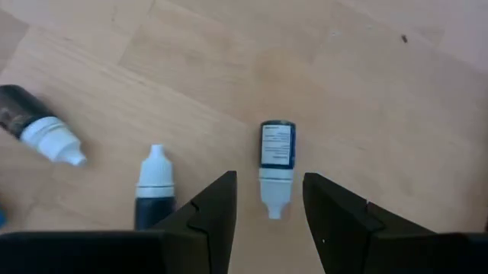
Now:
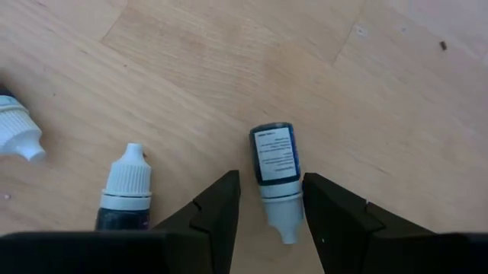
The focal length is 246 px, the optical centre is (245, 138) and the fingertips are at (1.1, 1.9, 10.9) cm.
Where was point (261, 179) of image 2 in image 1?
[260, 162]
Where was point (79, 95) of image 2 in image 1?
[107, 109]
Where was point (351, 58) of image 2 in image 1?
[327, 56]
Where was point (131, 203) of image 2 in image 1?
[160, 192]
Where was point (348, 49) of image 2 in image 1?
[324, 49]
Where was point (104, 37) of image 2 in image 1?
[120, 60]
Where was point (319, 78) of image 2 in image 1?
[302, 76]
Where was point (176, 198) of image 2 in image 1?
[193, 186]
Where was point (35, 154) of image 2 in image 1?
[79, 161]
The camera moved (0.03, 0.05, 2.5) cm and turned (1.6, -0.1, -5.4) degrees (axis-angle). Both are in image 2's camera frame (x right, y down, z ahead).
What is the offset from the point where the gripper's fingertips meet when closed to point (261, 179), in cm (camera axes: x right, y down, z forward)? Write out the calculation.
Match in image 1: (260, 162)
Lens distortion: small
Without the rotation = (260, 162) rotated by (-1.6, 0.1, 5.4) degrees = (258, 170)
Disparity in y = 170 - 179 = -9 px, too small to triangulate
Depth by eye ≈ 9.6 cm
Right of the camera = (x - centre x) · depth / focal length = (261 - 245) · 9.6 / 246 = 0.6 cm
Down from the camera = (y - centre y) · depth / focal length = (179 - 138) · 9.6 / 246 = 1.6 cm
From the fingertips = (right, down, depth) - fingertips = (0.6, 1.6, 9.6) - (1.1, 1.9, 10.9) = (-0.5, -0.3, -1.3) cm
Is that point where the fingertips would close? yes
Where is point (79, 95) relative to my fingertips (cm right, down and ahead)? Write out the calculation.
Match in image 1: (107, 109)
Lens distortion: small
Without the rotation = (107, 109) rotated by (-1.6, 0.1, 5.4) degrees = (111, 103)
Disparity in x = 111 - 79 = 32 px
Pixels from centre = 111 - 245 = -134 px
Depth = (focal length · move right - pixels from centre · move ahead) / disparity = (246 · 0.03 - (-134) · 2.5) / 32 = (7.38 - (-335)) / 32 = 342.38 / 32 = 10.7 cm
Right of the camera = (x - centre x) · depth / focal length = (79 - 245) · 10.7 / 246 = -7.2 cm
Down from the camera = (y - centre y) · depth / focal length = (95 - 138) · 10.7 / 246 = -1.9 cm
From the fingertips = (right, down, depth) - fingertips = (-7.2, -1.9, 10.7) - (1.1, 1.9, 10.9) = (-8.3, -3.8, -0.2) cm
Is that point where the fingertips would close? no
